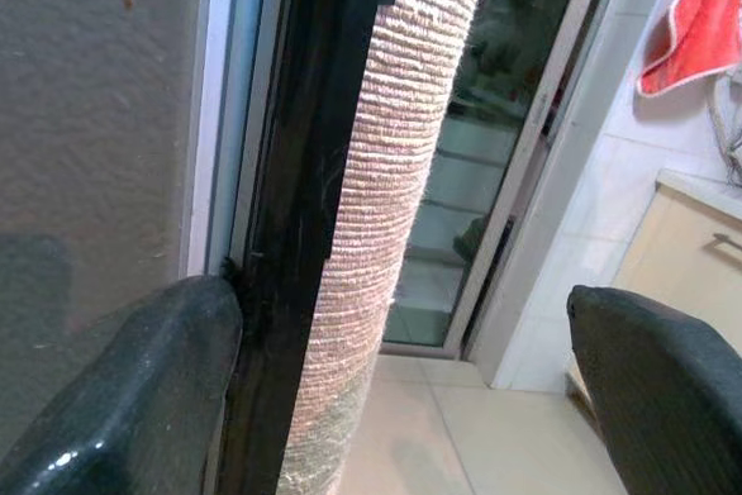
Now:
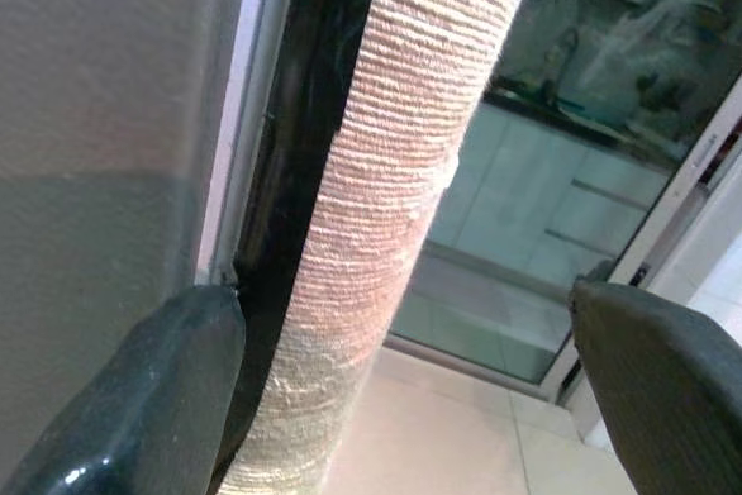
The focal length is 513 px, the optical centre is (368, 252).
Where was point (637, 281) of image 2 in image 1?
[507, 233]
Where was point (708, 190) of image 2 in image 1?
[549, 143]
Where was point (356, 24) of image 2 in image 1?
moved
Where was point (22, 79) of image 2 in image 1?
out of view
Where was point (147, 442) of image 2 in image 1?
on the gripper
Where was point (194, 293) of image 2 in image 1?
on the gripper
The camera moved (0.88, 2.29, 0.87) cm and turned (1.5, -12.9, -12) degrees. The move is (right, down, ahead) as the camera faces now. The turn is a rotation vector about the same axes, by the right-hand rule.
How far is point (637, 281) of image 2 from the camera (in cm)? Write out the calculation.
In image 1: (507, 233)
Lens distortion: small
Corrected for the turn = (507, 233) rotated by (-1.5, 12.9, 12) degrees = (640, 290)
Shift in y = 290 − 281 = 9 px, too small to triangulate
Depth ≈ 121.0 cm
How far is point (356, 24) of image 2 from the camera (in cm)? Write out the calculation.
In image 1: it moved, so can't triangulate
Depth ≈ 7.9 cm
